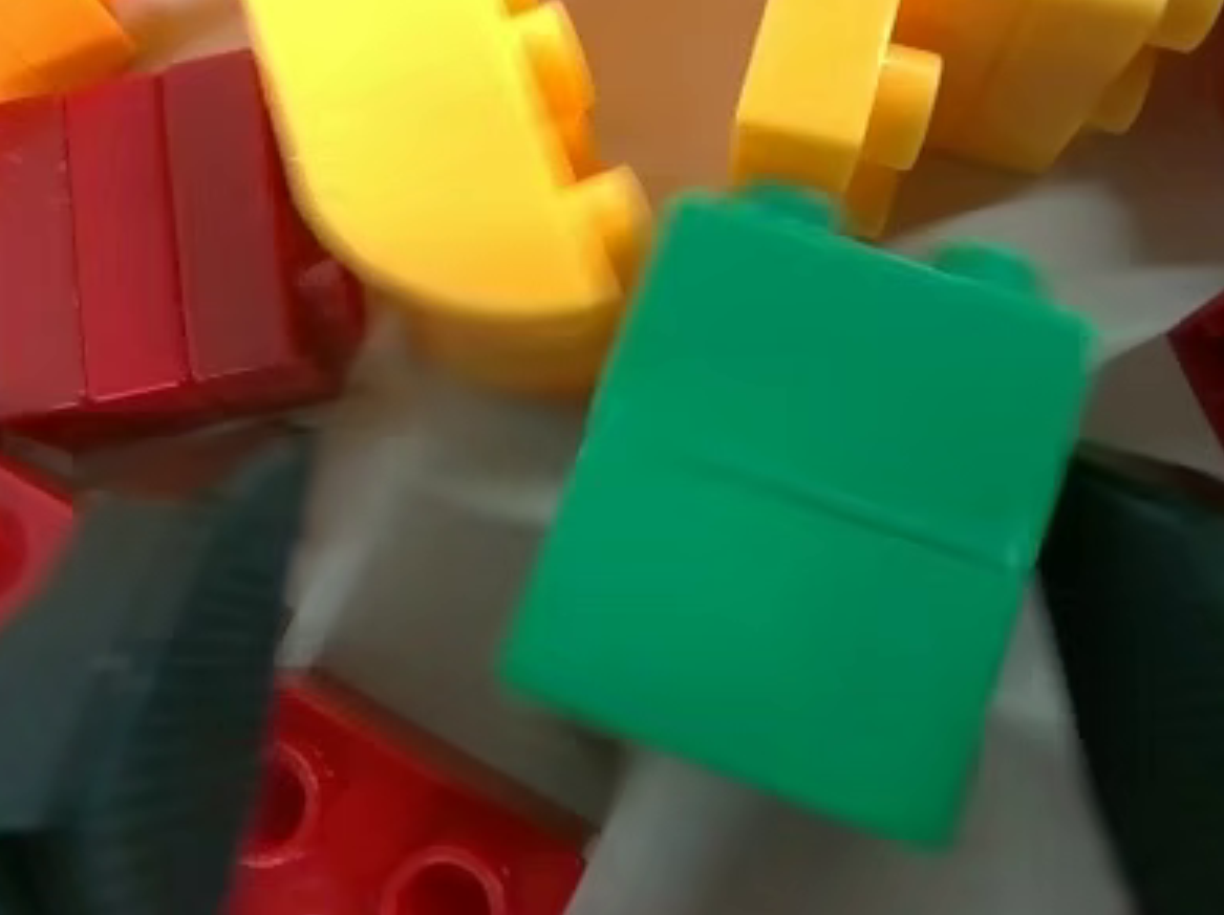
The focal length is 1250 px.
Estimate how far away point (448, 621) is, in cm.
11.3
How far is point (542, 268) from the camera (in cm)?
9.4
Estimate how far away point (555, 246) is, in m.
0.095
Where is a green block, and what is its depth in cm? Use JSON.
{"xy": [803, 501], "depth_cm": 8.5}
